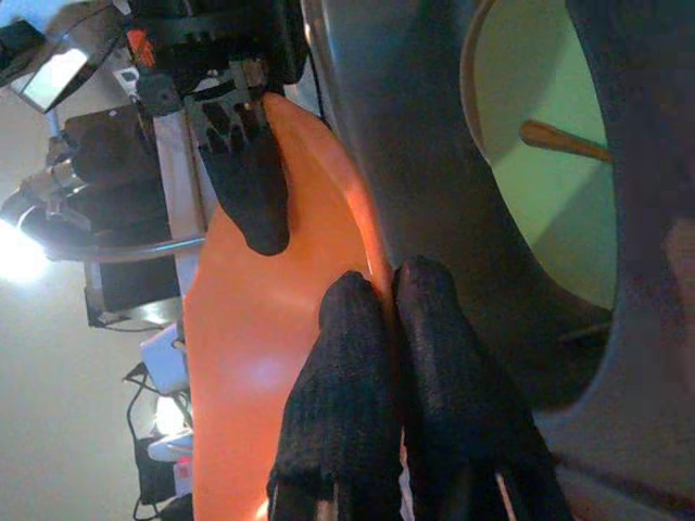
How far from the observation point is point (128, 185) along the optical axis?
0.639 metres

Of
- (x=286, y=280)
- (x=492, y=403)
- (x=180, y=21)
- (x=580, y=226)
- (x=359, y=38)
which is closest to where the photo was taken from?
(x=492, y=403)

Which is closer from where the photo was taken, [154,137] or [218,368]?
[218,368]

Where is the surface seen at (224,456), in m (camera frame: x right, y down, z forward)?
(-0.065, 0.100, 0.229)

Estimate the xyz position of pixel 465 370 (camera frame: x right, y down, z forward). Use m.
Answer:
(0.017, 0.016, 0.066)

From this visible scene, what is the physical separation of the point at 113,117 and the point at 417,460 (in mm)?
701

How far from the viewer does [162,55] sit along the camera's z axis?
14.9cm

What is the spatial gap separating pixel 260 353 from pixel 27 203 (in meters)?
0.248

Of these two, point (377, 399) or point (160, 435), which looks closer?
point (377, 399)

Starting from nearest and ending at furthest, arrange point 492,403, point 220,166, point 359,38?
point 492,403, point 220,166, point 359,38

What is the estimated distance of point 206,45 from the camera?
0.150 m

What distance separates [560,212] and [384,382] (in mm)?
323

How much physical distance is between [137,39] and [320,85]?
0.510 m

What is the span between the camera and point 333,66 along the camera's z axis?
0.529 m

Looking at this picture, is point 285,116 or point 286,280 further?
point 286,280

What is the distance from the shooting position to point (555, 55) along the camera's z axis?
0.286 meters

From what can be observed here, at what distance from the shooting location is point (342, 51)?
52.3cm

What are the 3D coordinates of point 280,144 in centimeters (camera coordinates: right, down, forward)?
(-2.7, -4.8, 17.5)

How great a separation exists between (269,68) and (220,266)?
0.377ft

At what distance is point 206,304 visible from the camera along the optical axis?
250 millimetres

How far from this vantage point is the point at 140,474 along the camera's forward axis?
543mm

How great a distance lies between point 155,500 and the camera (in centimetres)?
55.3

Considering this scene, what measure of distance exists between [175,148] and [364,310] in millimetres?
579
